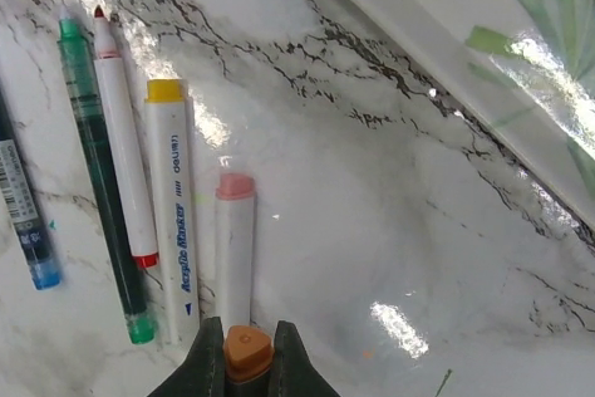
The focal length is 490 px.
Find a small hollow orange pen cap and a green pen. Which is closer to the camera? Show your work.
Small hollow orange pen cap: pixel (249, 347), depth ≈ 11.7 cm
Green pen: pixel (75, 52), depth ≈ 16.0 cm
Depths: 11.7 < 16.0
Closer: small hollow orange pen cap
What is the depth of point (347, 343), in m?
0.18
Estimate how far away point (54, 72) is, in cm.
17.0
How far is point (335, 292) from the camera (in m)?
0.17
